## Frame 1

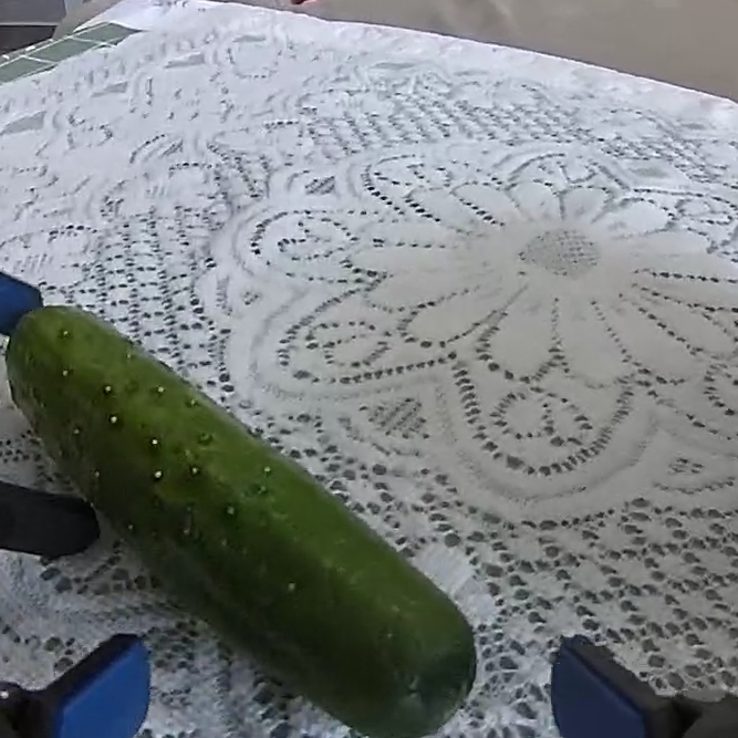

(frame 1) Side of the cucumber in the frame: left.
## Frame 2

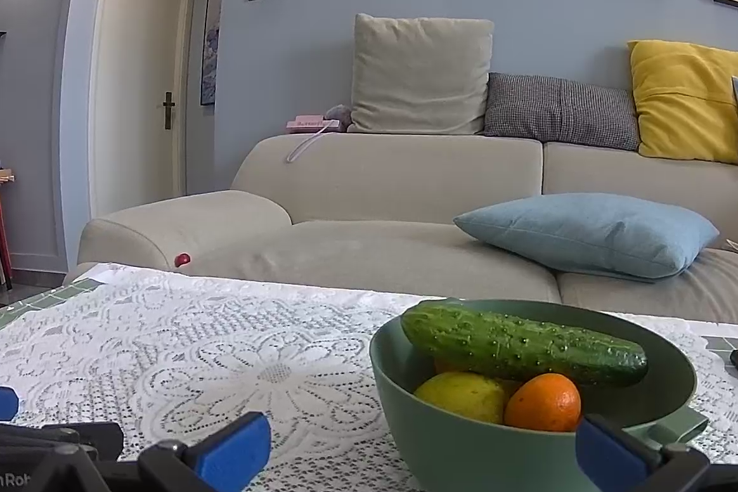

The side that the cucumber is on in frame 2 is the right.
